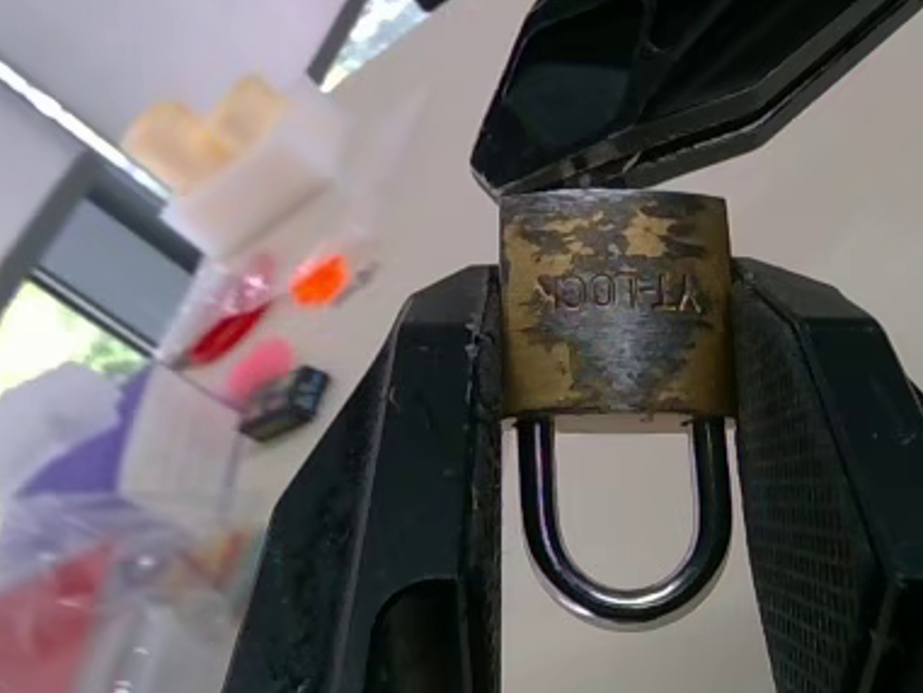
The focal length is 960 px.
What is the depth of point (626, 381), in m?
0.088
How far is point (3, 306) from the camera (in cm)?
82.2
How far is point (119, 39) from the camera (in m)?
1.031
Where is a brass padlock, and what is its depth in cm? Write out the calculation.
Location: (614, 277)
Endpoints: (617, 192), (617, 623)
Span in the image = 623 - 192 = 431 px
Real span ~ 4.3 cm
Depth = focal length * real span / span in the image = 960 * 4.3 / 431 = 9.6 cm
